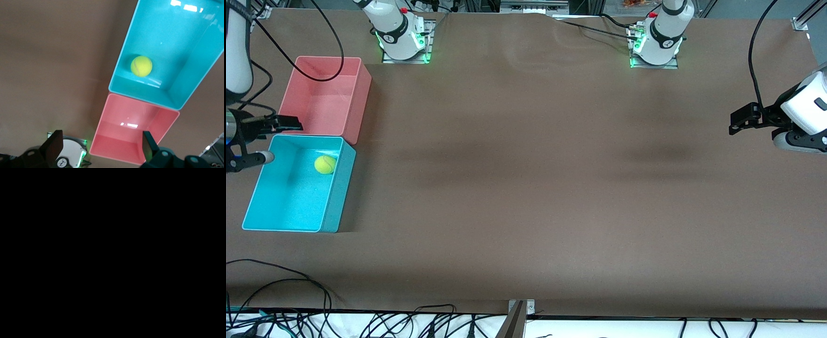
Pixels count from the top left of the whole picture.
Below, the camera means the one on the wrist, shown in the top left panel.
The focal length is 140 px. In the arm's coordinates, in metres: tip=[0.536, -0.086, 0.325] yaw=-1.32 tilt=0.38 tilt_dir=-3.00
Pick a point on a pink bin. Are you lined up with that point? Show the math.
Pink bin: pixel (115, 121)
Spot straight below the gripper: (112, 56)
Error right in the picture ≈ 0.012 m
Error up in the picture ≈ -0.288 m
Picture right, in the arm's axes = (cos(yaw), sin(yaw)) = (cos(-1.32), sin(-1.32)) = (0.248, -0.969)
Picture up, in the arm's axes = (-sin(yaw), cos(yaw)) = (0.969, 0.248)
Move = error right × picture right + error up × picture up = 0.012 × (0.248, -0.969) + (-0.288) × (0.969, 0.248) = (-0.276, -0.083) m
Goal = tip + move = (0.536, -0.086) + (-0.276, -0.083) = (0.260, -0.169) m
Distance to move = √((-0.276)² + (-0.083)²) = 0.288 m
Lined up (within 0.02 m)? 0.288 ≥ 0.02, so no
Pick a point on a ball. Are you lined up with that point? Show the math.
Ball: pixel (141, 66)
Spot straight below the gripper: (112, 56)
Error right in the picture ≈ 0.088 m
Error up in the picture ≈ -0.012 m
Picture right, in the arm's axes = (cos(yaw), sin(yaw)) = (cos(-1.32), sin(-1.32)) = (0.248, -0.969)
Picture up, in the arm's axes = (-sin(yaw), cos(yaw)) = (0.969, 0.248)
Move = error right × picture right + error up × picture up = 0.088 × (0.248, -0.969) + (-0.012) × (0.969, 0.248) = (0.010, -0.088) m
Goal = tip + move = (0.536, -0.086) + (0.010, -0.088) = (0.546, -0.174) m
Distance to move = √(0.010² + (-0.088)²) = 0.089 m
Lined up (within 0.02 m)? 0.089 ≥ 0.02, so no
